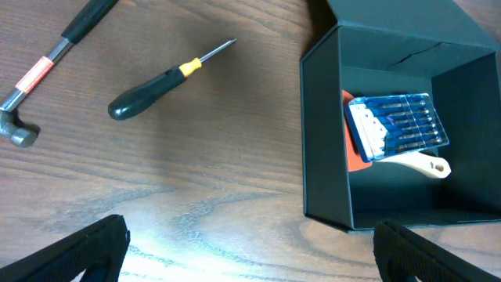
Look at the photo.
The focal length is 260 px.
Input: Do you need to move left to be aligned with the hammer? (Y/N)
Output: Y
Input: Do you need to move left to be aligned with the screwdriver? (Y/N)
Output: Y
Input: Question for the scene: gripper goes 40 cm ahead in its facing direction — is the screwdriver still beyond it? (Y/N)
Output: N
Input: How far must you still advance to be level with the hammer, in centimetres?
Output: 15.3 cm
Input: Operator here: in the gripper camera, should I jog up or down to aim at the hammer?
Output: up
